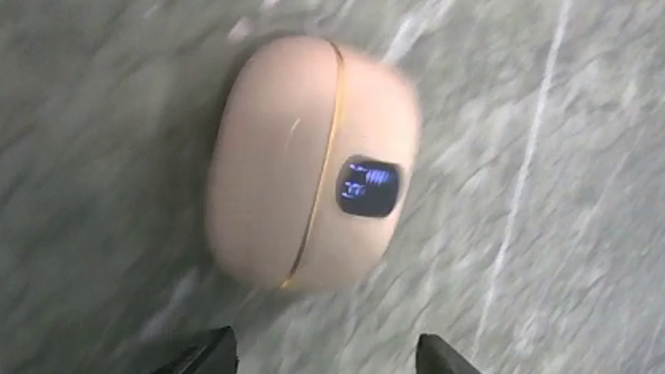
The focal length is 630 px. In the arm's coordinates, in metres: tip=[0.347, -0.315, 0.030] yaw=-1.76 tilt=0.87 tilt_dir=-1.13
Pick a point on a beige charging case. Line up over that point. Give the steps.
Beige charging case: at (314, 154)
Where the gripper would land: (274, 316)
Offset right in the picture ≈ -0.009 m, after correcting for the viewing angle (in raw pixels, the point is right of the landing spot)
Offset up in the picture ≈ 0.049 m
Picture right, in the arm's axes = (cos(yaw), sin(yaw)) = (cos(-1.76), sin(-1.76)) = (-0.188, -0.982)
Picture up, in the arm's axes = (-sin(yaw), cos(yaw)) = (0.982, -0.188)
Move = offset right · picture right + offset up · picture up = -0.009 · (-0.188, -0.982) + 0.049 · (0.982, -0.188) = (0.050, 0.000) m
New position = tip + move = (0.347, -0.315) + (0.050, 0.000) = (0.397, -0.315) m
Distance to move = √(0.050² + 0.000²) = 0.050 m
Lined up already (within 0.02 m)? 0.050 ≥ 0.02, so no
